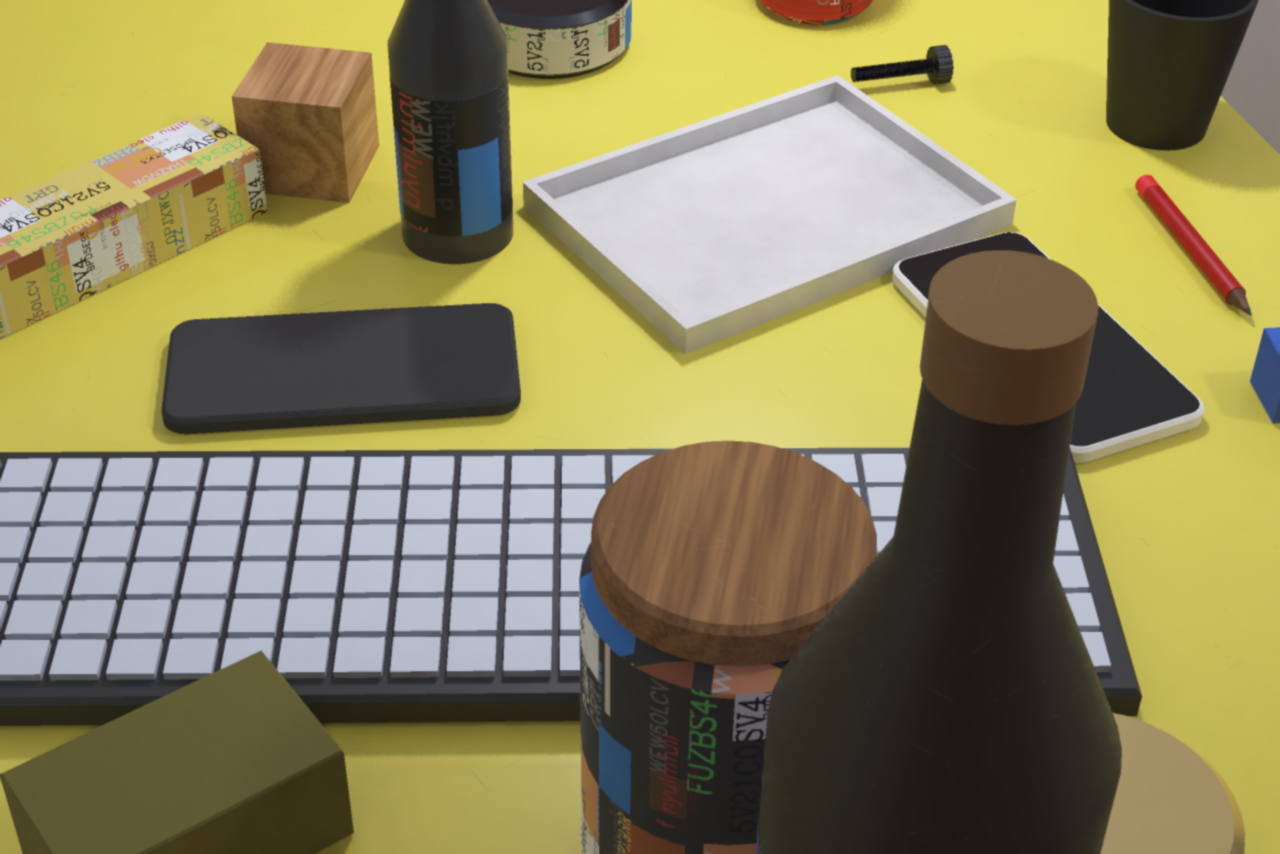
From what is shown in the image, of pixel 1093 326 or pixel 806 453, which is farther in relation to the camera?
pixel 806 453

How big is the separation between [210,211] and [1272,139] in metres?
1.907

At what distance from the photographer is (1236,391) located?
821 millimetres

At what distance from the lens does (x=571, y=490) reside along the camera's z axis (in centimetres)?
74.3

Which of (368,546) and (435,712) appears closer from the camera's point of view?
(435,712)

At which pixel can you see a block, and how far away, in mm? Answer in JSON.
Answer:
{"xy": [309, 119], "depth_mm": 895}

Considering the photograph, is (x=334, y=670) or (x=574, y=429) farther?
(x=574, y=429)

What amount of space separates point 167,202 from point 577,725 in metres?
0.331

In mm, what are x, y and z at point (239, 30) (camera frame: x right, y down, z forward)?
(-209, -207, 1044)

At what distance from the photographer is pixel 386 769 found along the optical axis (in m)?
0.661

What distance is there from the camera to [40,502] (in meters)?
0.739

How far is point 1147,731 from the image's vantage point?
0.631m

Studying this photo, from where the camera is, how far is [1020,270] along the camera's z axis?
14.30 inches

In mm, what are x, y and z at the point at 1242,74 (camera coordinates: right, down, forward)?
(731, -427, 2421)

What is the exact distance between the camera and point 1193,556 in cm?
74.4

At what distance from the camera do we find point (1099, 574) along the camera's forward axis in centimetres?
71.6

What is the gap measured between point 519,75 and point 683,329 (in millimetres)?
241

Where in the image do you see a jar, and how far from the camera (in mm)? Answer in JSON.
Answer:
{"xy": [701, 635], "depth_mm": 512}

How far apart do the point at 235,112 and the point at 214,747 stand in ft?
1.235
